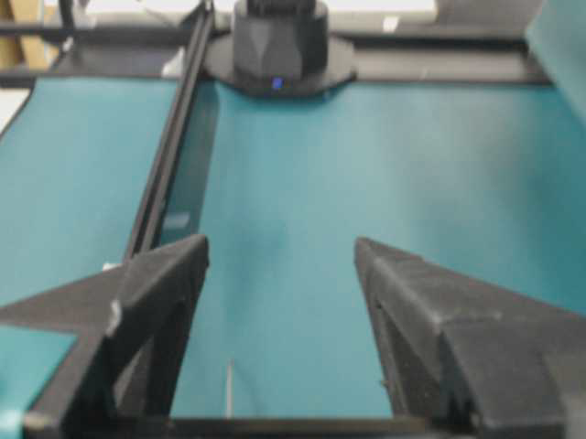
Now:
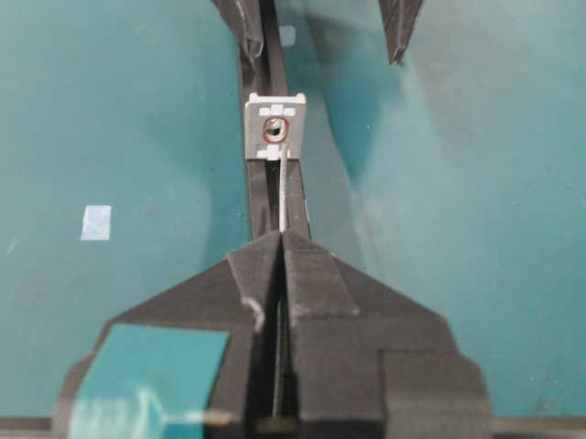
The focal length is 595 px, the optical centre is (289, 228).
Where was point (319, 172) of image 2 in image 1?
hidden
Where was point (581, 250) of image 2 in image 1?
[308, 350]
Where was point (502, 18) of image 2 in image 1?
[328, 204]
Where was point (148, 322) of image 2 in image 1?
on the gripper
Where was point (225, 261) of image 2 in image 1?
on the gripper
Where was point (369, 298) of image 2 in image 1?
on the gripper
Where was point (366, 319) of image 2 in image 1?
on the gripper
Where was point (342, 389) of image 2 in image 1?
on the gripper
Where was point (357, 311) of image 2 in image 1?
on the gripper
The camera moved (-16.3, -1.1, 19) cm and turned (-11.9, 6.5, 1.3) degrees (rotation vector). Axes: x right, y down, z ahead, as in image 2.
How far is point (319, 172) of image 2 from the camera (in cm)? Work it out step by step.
Same point in image 1: hidden, so can't triangulate
Depth by eye ≈ 27.3 cm
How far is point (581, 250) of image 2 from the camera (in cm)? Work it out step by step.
Same point in image 1: (308, 350)
Lens distortion: small
Without the rotation = (308, 350) rotated by (11.9, -6.5, -1.3) degrees = (242, 225)
Disparity in x = 242 − 581 = -339 px
Pixels from centre = 242 − 289 = -47 px
Depth = (focal length × move right − pixels from centre × move ahead) ÷ disparity = (595 × (-16.3) − (-47) × 19) ÷ (-339) = (-9698.5 − (-893)) ÷ (-339) = -8805.5 ÷ (-339) = 26.0 cm
